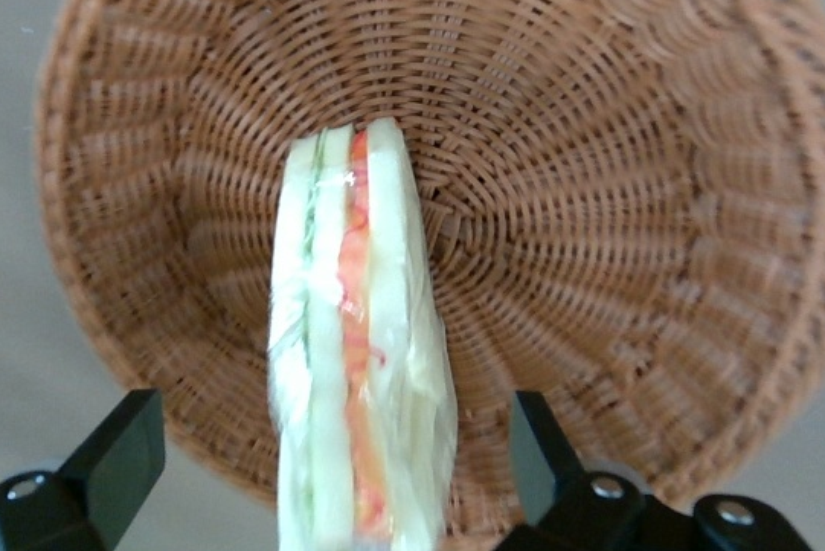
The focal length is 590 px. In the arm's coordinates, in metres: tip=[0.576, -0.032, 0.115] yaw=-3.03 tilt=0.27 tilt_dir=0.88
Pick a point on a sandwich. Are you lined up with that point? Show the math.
Sandwich: pixel (362, 341)
Spot straight below the gripper: (362, 347)
Gap right in the picture ~ -0.001 m
Gap up in the picture ~ 0.001 m
Picture right, in the arm's axes = (cos(yaw), sin(yaw)) = (cos(-3.03), sin(-3.03)) = (-0.994, -0.111)
Picture up, in the arm's axes = (-sin(yaw), cos(yaw)) = (0.111, -0.994)
Move = gap right * picture right + gap up * picture up = -0.001 * (-0.994, -0.111) + 0.001 * (0.111, -0.994) = (0.001, -0.001) m
Target = tip + move = (0.576, -0.032) + (0.001, -0.001) = (0.577, -0.033) m
Length of the move = sqrt(0.001**2 + (-0.001)**2) = 0.001 m
Lined up (within 0.02 m)? 0.001 < 0.02, so yes
